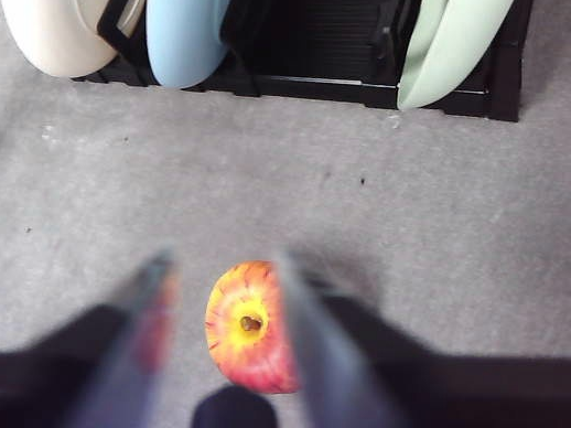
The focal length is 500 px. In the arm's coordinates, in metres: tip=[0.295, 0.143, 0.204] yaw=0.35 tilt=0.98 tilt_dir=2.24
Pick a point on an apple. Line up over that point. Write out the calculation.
Apple: pixel (248, 327)
Going straight down, the gripper lands at: (365, 367)
Error right in the picture ≈ -0.047 m
Error up in the picture ≈ 0.014 m
Picture right, in the arm's axes = (cos(yaw), sin(yaw)) = (cos(0.35), sin(0.35)) = (0.939, 0.343)
Picture up, in the arm's axes = (-sin(yaw), cos(yaw)) = (-0.343, 0.939)
Move = error right * picture right + error up * picture up = -0.047 * (0.939, 0.343) + 0.014 * (-0.343, 0.939) = (-0.049, -0.003) m
Goal = tip + move = (0.295, 0.143) + (-0.049, -0.003) = (0.246, 0.140) m
Length of the move = sqrt((-0.049)^2 + (-0.003)^2) = 0.049 m
Lined up to begin with (within 0.02 m)? 0.049 >= 0.02, so no
